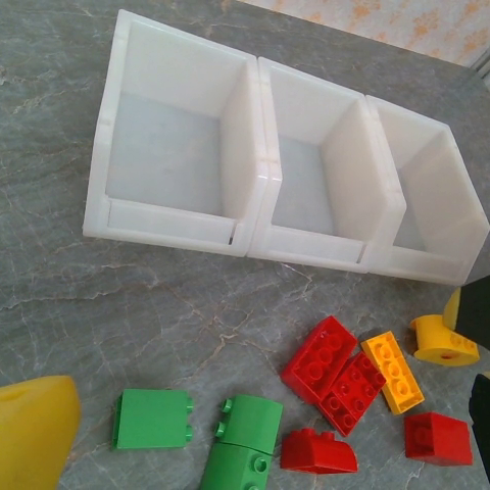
Which way would a fan aimed from the green brick seen at (249, 424) at the green block seen at (150, 415) push the air, left or right as seen by the camera?
left
To approach the green block seen at (150, 415), should a gripper at the image's centre head right or left in the picture?
left
